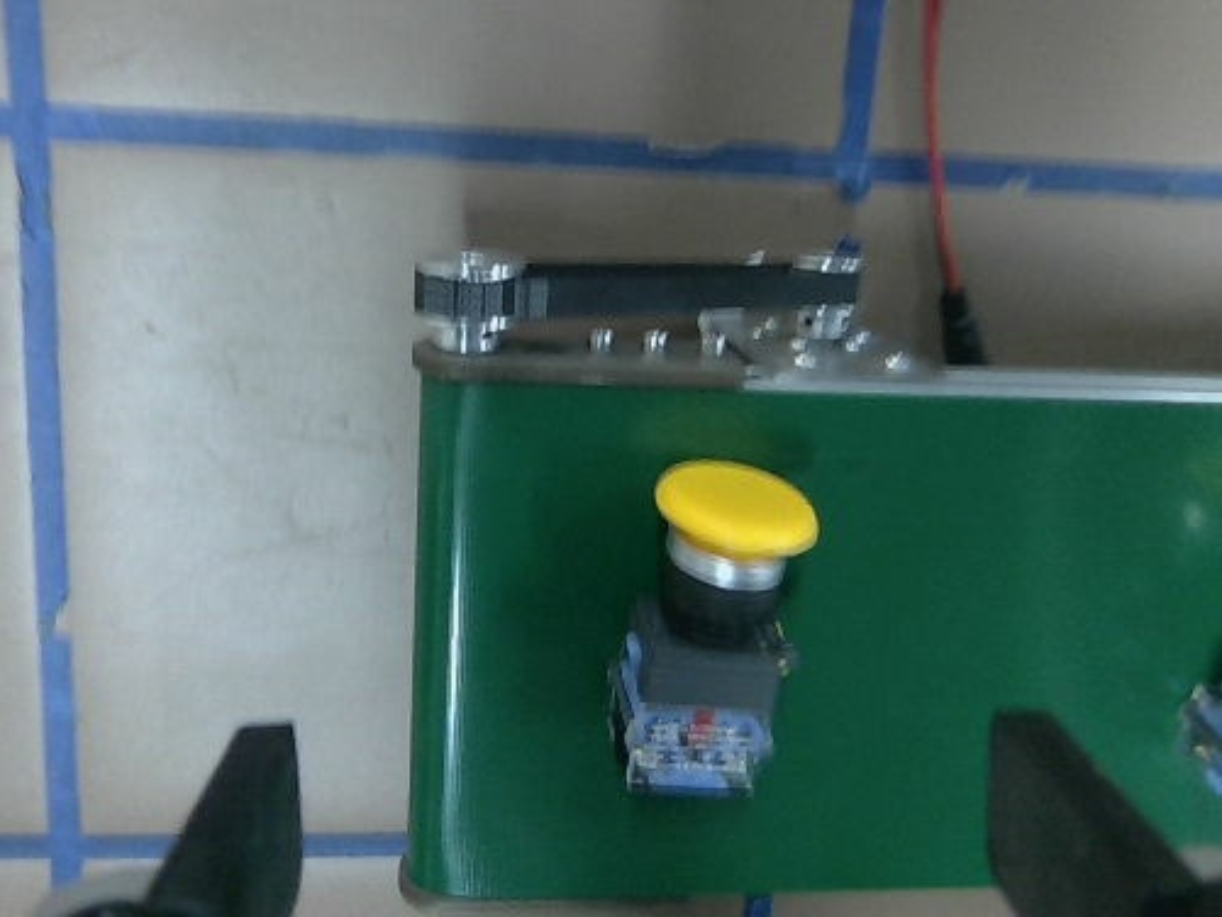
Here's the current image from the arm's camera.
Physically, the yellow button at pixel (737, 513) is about 1.5 inches in length.
